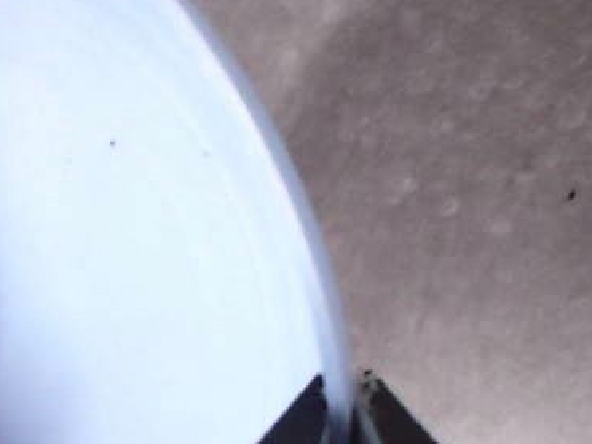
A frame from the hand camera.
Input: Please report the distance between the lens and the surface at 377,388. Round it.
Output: ~12cm.
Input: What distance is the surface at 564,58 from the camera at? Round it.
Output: ~32cm.
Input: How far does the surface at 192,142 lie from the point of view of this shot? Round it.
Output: ~15cm.
